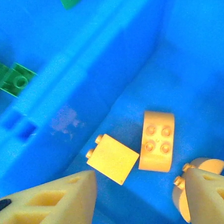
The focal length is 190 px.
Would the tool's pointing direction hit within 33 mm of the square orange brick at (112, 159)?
Nope
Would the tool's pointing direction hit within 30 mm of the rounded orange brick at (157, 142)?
Nope
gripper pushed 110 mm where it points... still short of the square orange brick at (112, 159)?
Nope
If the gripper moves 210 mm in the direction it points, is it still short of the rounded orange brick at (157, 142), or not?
Nope
